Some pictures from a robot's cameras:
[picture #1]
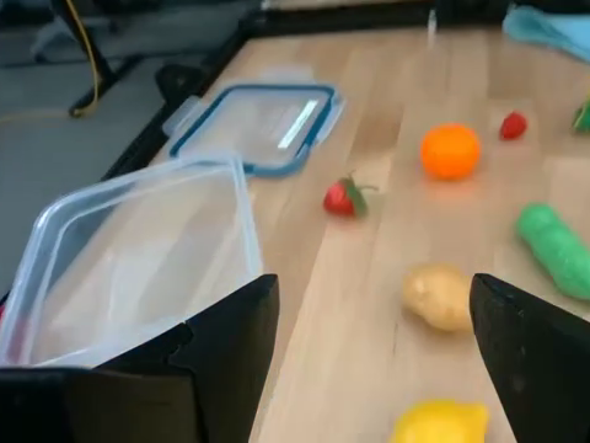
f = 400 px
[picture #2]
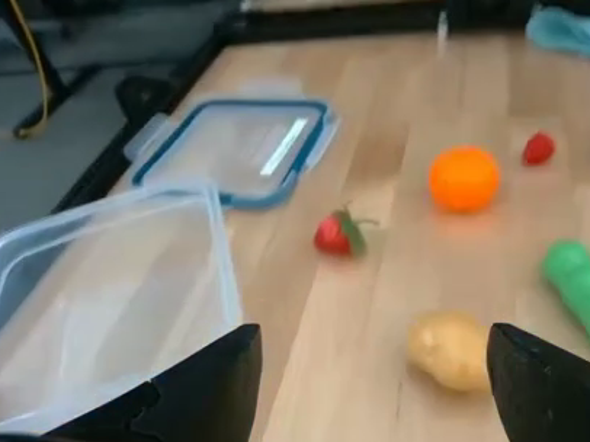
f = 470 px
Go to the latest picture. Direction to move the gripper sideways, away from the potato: left.
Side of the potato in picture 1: right.
